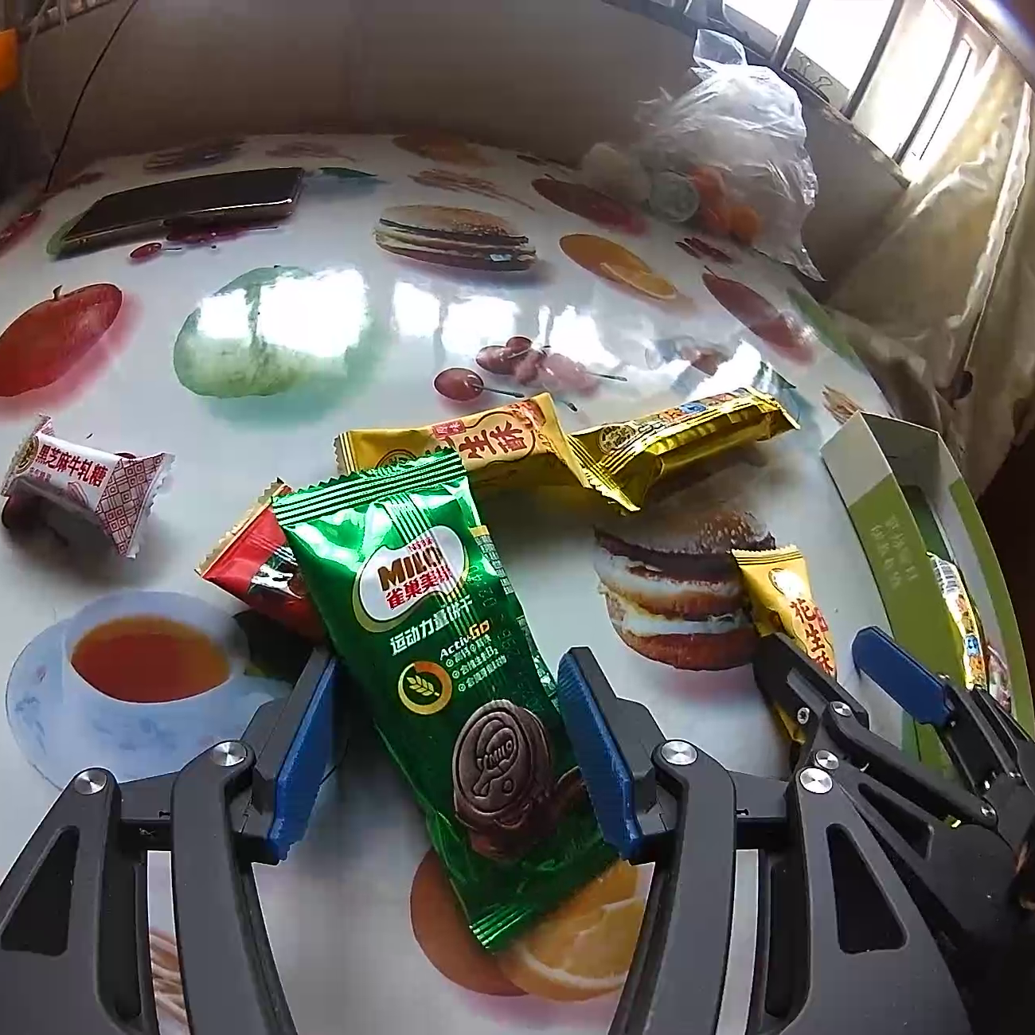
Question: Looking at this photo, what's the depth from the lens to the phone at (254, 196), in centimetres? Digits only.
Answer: 22.6

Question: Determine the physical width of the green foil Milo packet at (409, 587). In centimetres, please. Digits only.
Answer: 4.1

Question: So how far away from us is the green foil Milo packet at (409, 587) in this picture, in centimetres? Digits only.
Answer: 11.0

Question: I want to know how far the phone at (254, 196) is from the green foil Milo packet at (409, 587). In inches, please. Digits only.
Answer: 10.5

